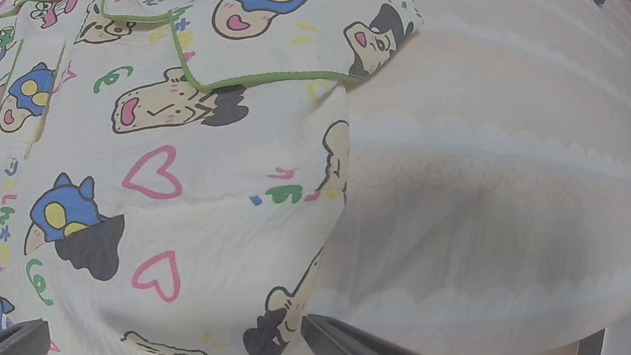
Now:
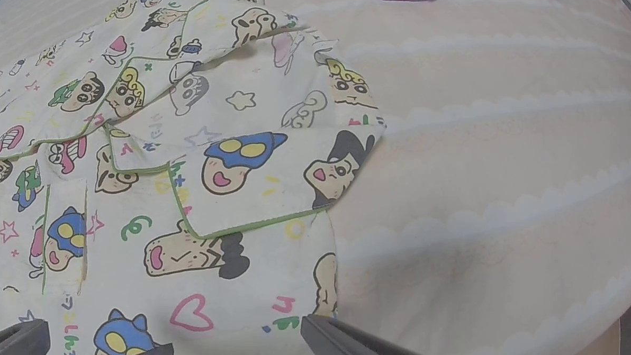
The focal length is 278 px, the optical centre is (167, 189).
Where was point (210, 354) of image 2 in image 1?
[172, 233]
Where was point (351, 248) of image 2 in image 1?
[367, 129]
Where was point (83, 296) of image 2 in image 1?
[31, 160]
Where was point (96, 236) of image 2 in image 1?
[63, 91]
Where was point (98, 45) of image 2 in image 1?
out of view
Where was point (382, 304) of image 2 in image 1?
[401, 207]
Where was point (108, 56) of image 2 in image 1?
out of view
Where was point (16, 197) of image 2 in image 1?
out of view
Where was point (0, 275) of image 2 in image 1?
out of view
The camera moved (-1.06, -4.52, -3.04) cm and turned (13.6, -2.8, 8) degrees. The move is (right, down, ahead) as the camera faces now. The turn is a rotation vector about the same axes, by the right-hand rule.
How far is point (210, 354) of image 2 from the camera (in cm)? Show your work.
Match in image 1: (172, 233)
Lens distortion: too large to triangulate
Estimated depth ≈ 12.9 cm
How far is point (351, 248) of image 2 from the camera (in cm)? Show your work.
Match in image 1: (367, 129)
Lens distortion: too large to triangulate
Estimated depth ≈ 13.4 cm
